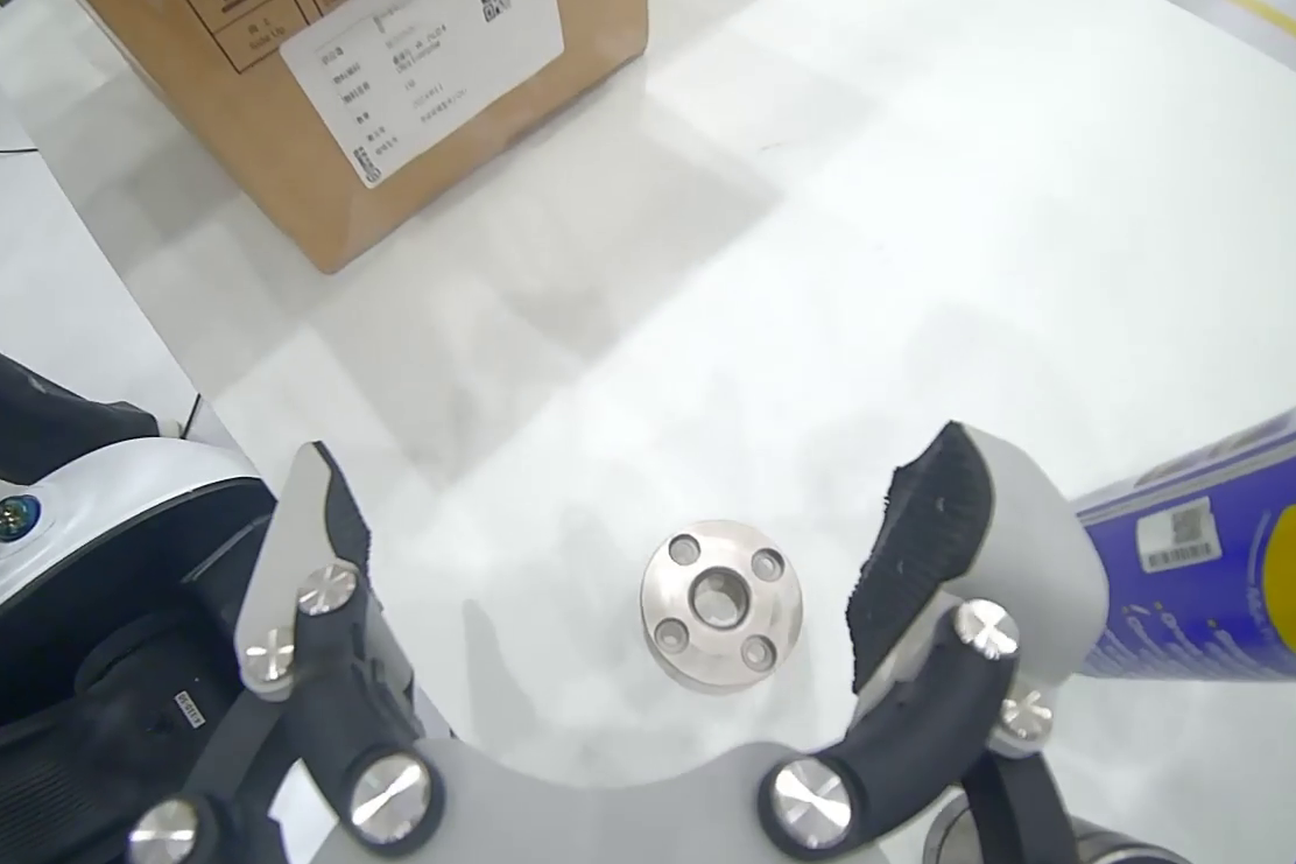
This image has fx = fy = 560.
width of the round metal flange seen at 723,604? 6.0 cm
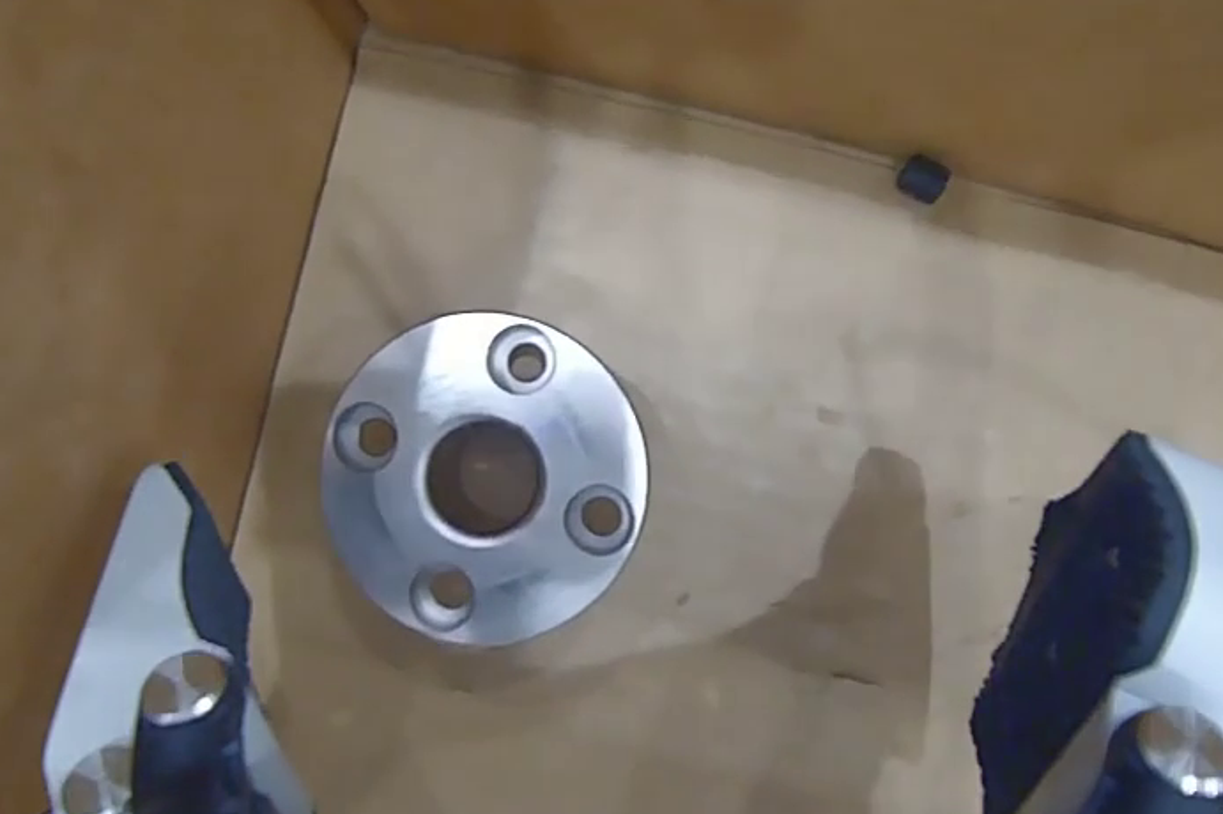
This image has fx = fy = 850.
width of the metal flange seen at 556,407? 6.0 cm
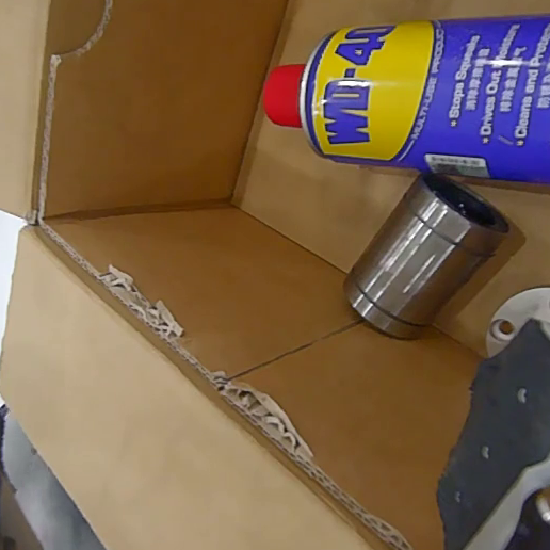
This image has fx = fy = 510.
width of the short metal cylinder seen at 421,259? 4.8 cm
